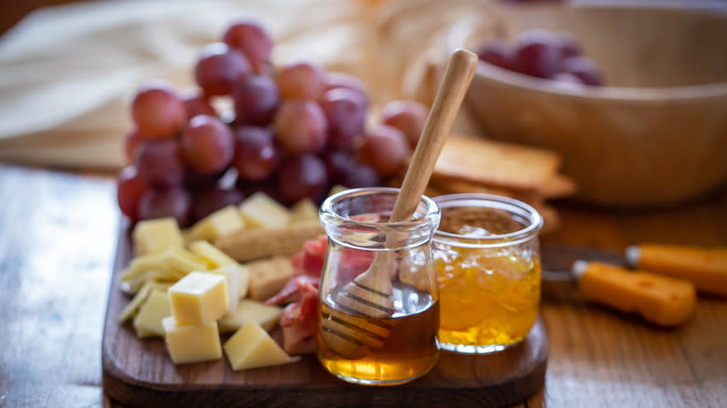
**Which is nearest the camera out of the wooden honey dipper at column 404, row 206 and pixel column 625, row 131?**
The wooden honey dipper at column 404, row 206.

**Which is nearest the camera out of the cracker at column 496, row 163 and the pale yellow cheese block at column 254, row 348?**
The pale yellow cheese block.

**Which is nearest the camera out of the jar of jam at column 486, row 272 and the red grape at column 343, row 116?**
The jar of jam.

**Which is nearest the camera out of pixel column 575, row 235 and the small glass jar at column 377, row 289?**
The small glass jar at column 377, row 289.

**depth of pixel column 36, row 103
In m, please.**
0.693 metres.

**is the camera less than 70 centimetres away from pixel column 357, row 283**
Yes.

